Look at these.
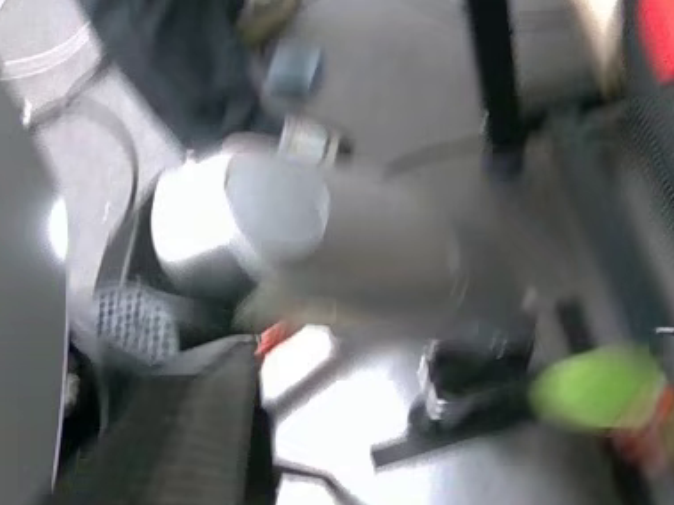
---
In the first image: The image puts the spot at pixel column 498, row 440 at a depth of 90.6 centimetres.
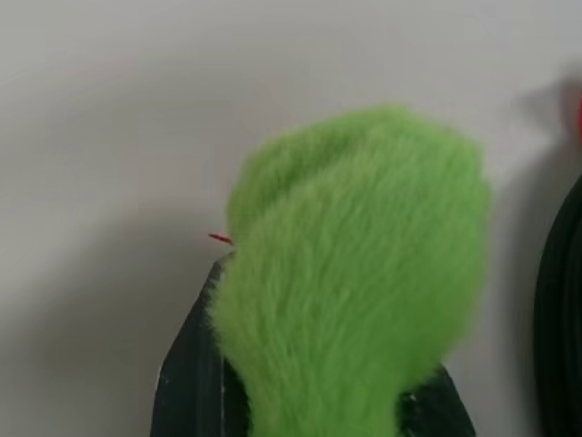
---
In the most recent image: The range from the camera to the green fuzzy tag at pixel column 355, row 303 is 6.2 centimetres.
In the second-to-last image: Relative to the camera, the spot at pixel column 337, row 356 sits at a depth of 100.9 centimetres.
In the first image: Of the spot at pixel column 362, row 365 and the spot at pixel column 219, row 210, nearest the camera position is the spot at pixel column 219, row 210.
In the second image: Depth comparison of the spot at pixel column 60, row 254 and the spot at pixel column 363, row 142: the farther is the spot at pixel column 60, row 254.
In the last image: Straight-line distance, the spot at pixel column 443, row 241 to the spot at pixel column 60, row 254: 8.5 centimetres.
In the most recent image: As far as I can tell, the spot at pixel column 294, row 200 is 6.9 centimetres from the camera.
